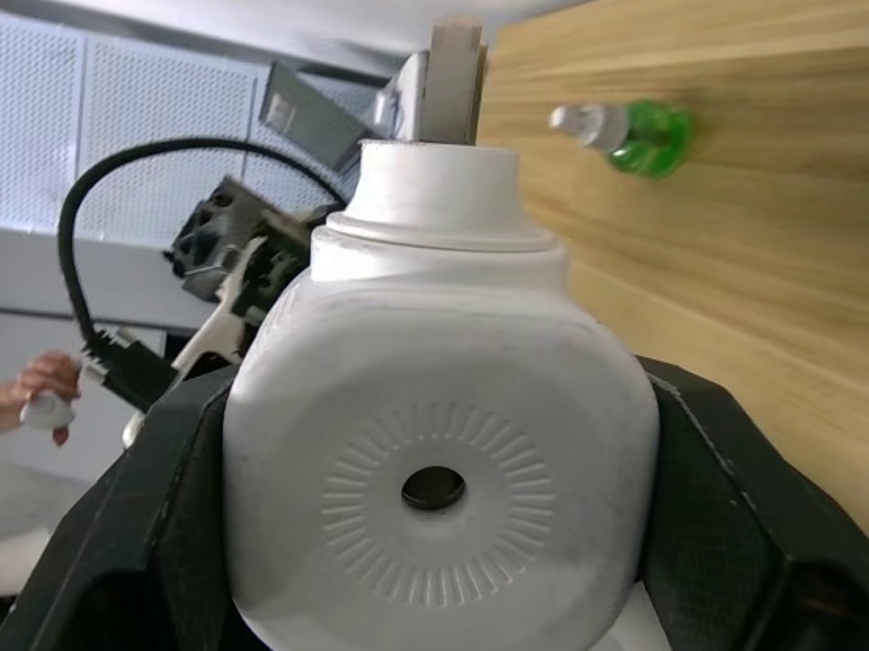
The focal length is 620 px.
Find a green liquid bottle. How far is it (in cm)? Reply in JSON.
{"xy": [643, 137], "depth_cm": 36.5}
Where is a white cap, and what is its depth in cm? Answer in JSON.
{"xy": [598, 126], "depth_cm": 36.9}
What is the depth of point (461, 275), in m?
0.07
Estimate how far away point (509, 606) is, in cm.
8.1
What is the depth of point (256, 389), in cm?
7.3
